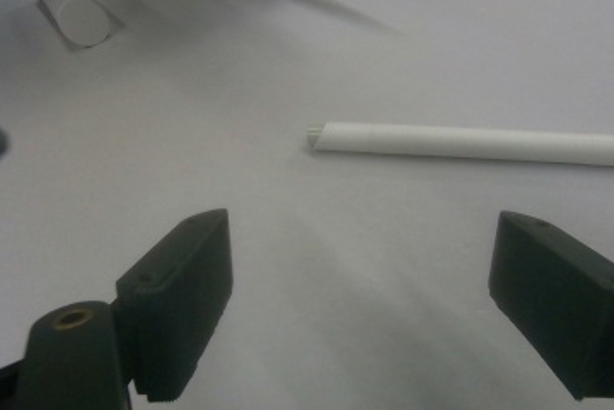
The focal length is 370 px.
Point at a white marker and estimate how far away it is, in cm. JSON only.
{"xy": [486, 140], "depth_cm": 15.5}
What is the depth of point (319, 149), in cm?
16.8
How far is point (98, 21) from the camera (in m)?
0.224
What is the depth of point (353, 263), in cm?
14.0
